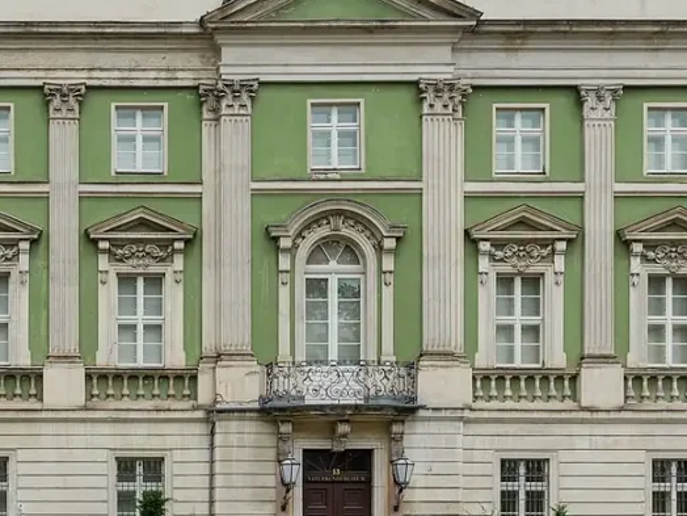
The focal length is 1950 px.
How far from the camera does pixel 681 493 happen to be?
40569 millimetres

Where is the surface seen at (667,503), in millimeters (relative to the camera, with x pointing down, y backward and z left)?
(5084, -40536, -6729)

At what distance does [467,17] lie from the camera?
131 ft

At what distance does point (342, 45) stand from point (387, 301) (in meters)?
5.37

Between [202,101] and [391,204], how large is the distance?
4.49 meters

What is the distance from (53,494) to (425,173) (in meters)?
10.1

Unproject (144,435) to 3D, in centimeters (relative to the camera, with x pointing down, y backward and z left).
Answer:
(365, -4025, 409)

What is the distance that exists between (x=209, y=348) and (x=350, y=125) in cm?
549

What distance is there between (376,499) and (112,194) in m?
8.34

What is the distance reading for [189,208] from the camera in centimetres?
4068

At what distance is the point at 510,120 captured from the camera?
1616 inches

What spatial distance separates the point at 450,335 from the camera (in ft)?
132

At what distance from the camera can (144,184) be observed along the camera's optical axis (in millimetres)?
40649

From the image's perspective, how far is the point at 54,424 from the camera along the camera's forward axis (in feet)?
132

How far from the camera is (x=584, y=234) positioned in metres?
40.6

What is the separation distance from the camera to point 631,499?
40252 millimetres

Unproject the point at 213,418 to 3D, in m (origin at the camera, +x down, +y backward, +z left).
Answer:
(3.27, -39.98, 2.67)

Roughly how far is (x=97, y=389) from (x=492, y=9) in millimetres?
11342
